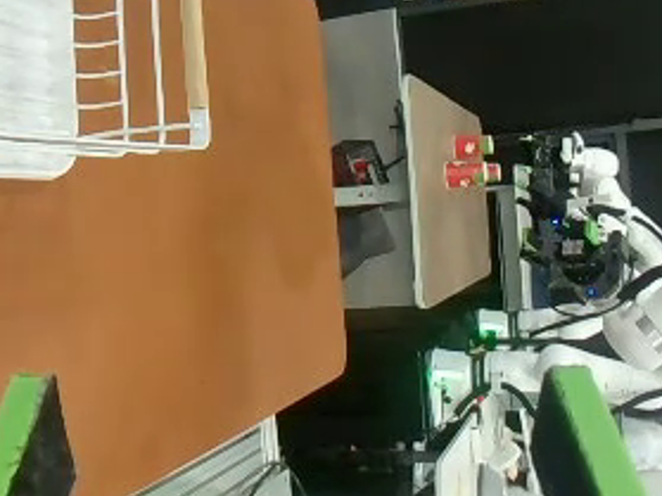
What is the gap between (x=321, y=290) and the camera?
1.228 meters

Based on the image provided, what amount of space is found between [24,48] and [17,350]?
0.745 ft

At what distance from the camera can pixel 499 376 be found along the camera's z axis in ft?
7.390

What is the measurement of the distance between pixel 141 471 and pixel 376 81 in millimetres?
3011

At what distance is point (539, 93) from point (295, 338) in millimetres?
3944

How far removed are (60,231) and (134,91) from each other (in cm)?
17.6

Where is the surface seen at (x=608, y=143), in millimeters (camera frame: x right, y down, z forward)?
(1561, -560, 4637)

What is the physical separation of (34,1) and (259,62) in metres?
0.468

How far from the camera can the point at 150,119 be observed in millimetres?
802

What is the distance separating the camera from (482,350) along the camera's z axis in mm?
2580

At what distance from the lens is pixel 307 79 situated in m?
1.235

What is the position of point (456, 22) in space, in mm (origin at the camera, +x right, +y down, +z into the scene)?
(742, -1301, 4861)

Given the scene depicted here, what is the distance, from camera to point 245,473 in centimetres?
116.1

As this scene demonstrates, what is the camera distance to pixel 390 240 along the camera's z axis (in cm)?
286.4

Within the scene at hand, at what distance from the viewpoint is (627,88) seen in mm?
4575

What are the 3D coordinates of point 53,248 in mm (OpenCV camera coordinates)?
(-215, 3, 647)

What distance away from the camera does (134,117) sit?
76.7 centimetres

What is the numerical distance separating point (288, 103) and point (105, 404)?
0.579 metres
